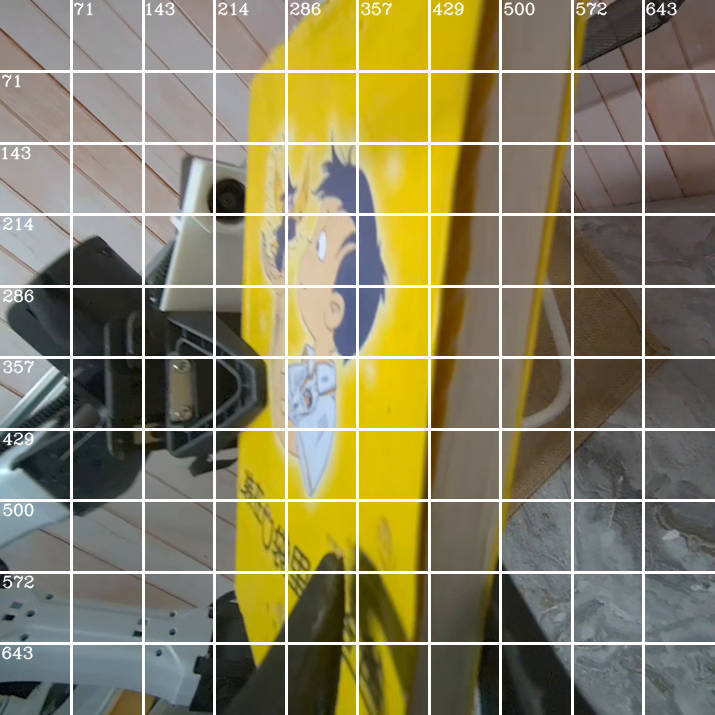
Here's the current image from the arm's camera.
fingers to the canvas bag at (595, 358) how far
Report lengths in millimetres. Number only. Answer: 380
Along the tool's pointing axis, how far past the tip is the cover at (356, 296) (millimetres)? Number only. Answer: 31
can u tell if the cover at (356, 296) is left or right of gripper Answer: left
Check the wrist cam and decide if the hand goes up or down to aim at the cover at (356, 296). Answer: up
